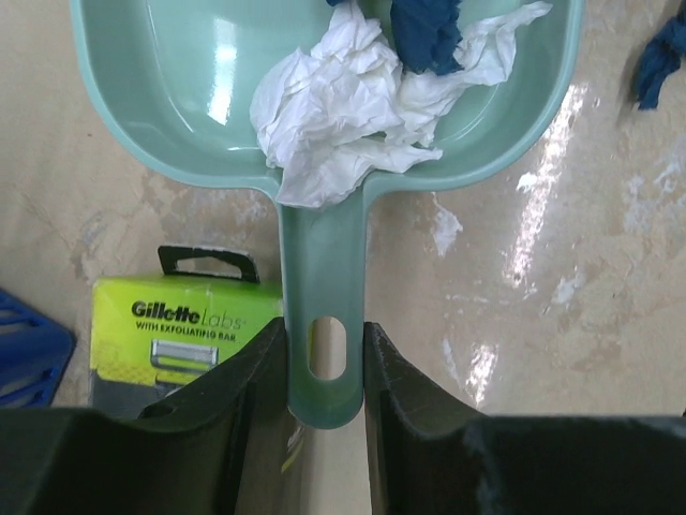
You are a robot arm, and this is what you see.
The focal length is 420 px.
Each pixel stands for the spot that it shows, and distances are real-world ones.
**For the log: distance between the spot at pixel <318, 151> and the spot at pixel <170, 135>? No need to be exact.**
5 cm.

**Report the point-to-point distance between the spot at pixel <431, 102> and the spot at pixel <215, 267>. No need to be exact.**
14 cm.

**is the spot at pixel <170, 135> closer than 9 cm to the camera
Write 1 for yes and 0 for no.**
0

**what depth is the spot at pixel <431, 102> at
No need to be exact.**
13 cm.

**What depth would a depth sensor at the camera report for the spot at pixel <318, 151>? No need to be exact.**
12 cm.

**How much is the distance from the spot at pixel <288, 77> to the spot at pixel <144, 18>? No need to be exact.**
6 cm.

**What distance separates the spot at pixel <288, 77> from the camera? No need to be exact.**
12 cm.

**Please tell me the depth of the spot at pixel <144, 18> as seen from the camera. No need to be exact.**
13 cm.

